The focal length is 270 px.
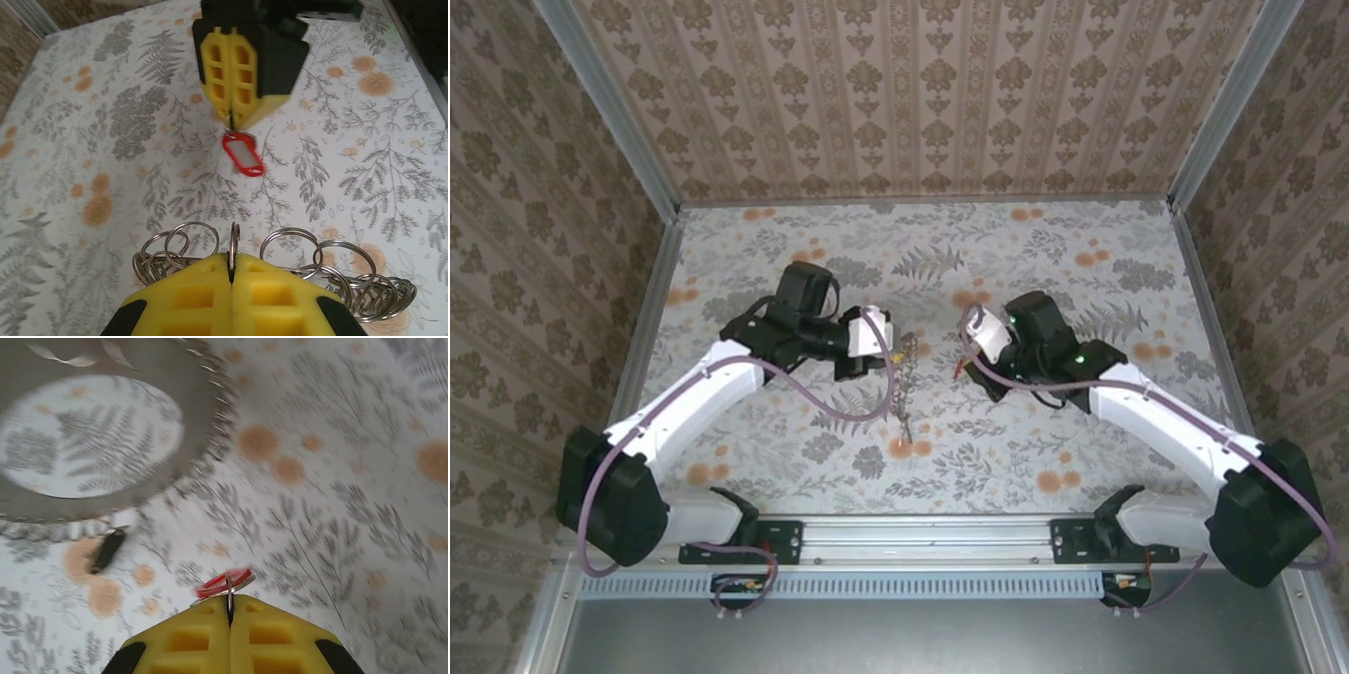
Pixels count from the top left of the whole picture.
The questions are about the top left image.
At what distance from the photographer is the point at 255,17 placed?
0.437 feet

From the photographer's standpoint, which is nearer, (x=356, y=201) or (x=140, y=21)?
(x=356, y=201)

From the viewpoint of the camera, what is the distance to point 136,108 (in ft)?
1.453

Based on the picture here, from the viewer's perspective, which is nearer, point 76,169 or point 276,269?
point 276,269

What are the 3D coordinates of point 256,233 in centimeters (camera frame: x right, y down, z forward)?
(3.3, 7.0, 29.4)

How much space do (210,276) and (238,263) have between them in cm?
1.2

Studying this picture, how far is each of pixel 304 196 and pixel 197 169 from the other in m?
0.138

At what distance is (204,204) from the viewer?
1.074 ft

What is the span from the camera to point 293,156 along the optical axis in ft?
1.074

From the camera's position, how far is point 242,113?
17.1cm

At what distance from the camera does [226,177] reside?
33.7cm

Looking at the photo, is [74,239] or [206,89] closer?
[206,89]

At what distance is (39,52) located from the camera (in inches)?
24.74

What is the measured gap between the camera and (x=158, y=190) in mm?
355

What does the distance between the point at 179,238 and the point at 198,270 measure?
24.5 centimetres

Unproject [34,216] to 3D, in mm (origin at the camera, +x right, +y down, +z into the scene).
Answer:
(-276, 69, 389)

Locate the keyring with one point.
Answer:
[234,236]

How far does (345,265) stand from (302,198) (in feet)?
0.256
